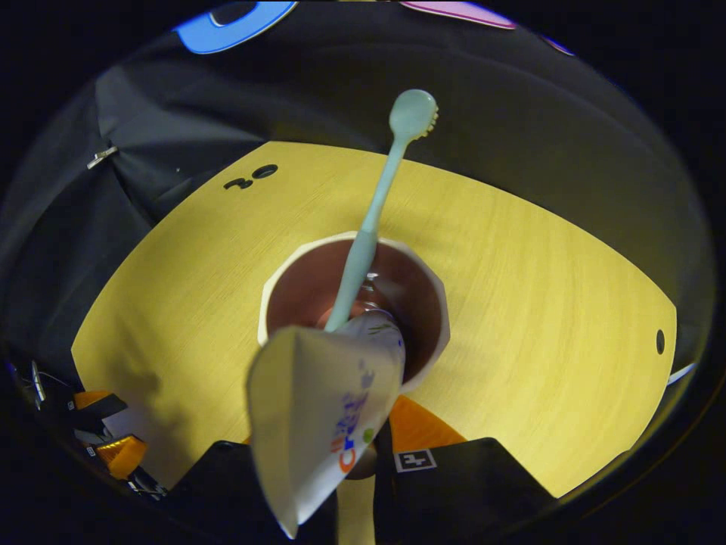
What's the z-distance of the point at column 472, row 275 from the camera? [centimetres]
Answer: approx. 24.9cm
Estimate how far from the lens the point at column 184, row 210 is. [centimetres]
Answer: approx. 38.8cm
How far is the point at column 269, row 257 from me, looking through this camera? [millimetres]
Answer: approx. 287mm
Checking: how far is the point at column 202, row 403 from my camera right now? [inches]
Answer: approx. 7.0in
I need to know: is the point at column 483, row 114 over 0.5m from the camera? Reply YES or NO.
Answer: NO
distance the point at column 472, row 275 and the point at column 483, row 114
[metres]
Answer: approx. 0.233m
